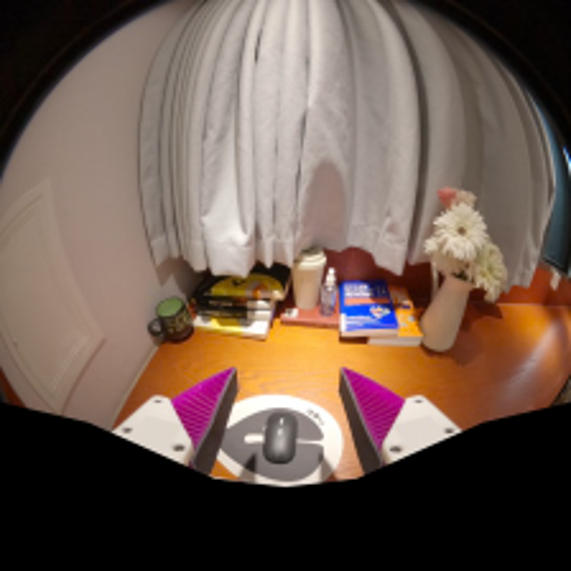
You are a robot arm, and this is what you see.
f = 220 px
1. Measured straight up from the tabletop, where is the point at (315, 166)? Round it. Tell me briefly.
It's 16 inches up.
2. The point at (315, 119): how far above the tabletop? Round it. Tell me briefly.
Its height is 19 inches.
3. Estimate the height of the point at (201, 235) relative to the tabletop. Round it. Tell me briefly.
Its height is 11 inches.
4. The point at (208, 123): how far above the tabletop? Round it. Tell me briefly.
Its height is 20 inches.
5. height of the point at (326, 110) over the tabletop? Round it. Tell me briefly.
It's 20 inches up.
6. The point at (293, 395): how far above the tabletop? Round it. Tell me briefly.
It's 0 inches up.
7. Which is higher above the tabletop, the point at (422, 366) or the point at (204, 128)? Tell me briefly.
It's the point at (204, 128).
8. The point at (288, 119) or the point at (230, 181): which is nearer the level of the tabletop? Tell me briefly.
The point at (230, 181) is lower.
